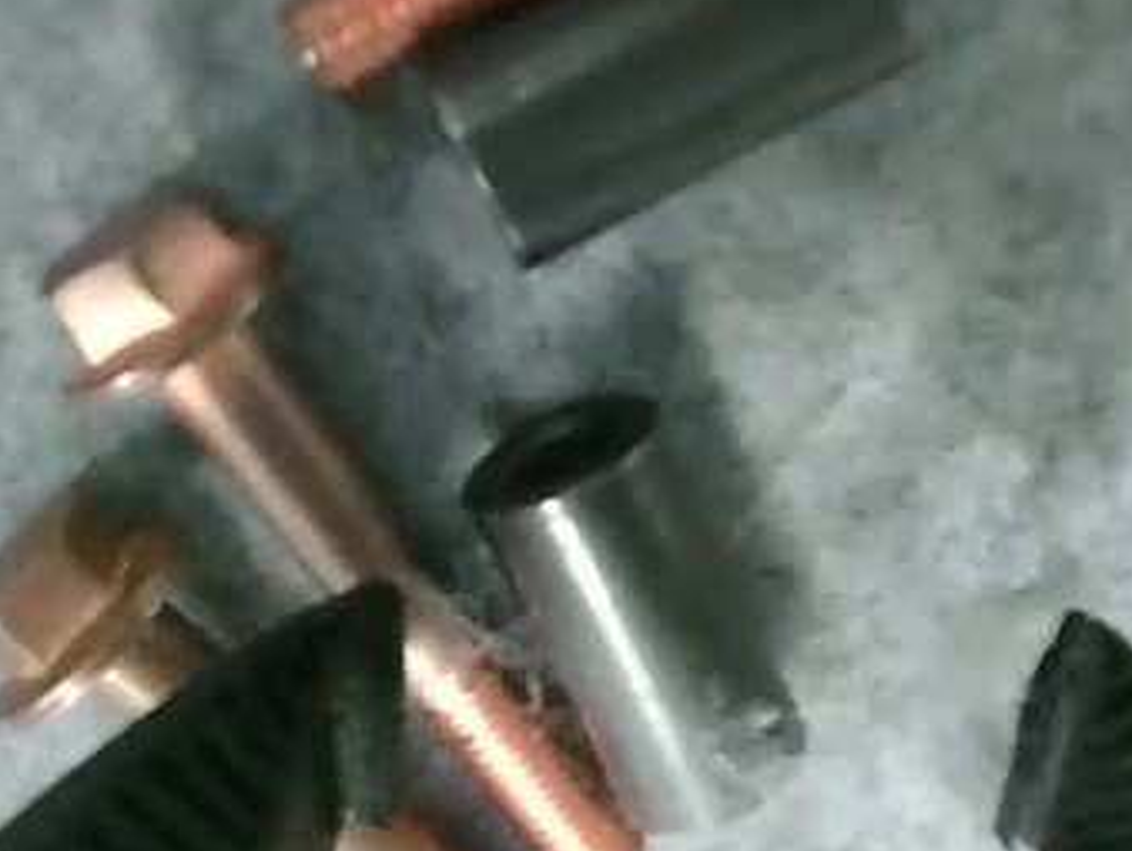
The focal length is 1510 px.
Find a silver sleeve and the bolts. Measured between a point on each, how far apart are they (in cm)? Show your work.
Silver sleeve: at (648, 634), depth ≈ 12.1 cm
Bolts: at (289, 450), depth ≈ 12.2 cm
Difference across the image ≈ 3.2 cm
Depth difference = 12.2 - 12.1 = 0.1 cm
Distance = sqrt(difference across the image^2 + depth difference^2) = sqrt(3.2^2 + 0.1^2) = 3.2 cm
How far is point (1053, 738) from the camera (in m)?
0.109
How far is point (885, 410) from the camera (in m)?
0.131
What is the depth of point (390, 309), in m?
0.125
